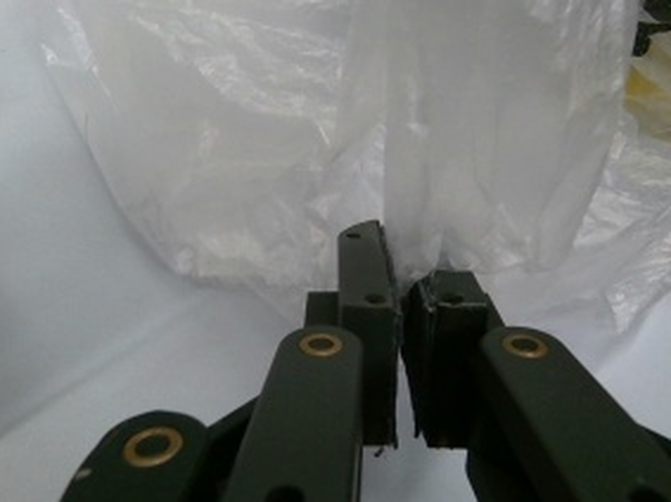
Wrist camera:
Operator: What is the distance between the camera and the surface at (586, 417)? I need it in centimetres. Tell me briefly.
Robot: Roughly 6 centimetres.
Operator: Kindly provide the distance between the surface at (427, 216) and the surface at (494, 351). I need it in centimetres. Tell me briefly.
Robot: Close to 3 centimetres.
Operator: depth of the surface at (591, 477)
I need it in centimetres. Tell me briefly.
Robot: That's 5 centimetres.
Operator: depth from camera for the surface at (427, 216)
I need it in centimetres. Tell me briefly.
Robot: 9 centimetres.
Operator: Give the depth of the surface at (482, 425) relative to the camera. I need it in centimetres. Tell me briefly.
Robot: Depth: 8 centimetres.
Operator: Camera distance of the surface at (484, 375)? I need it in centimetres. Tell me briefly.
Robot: I'd estimate 7 centimetres.
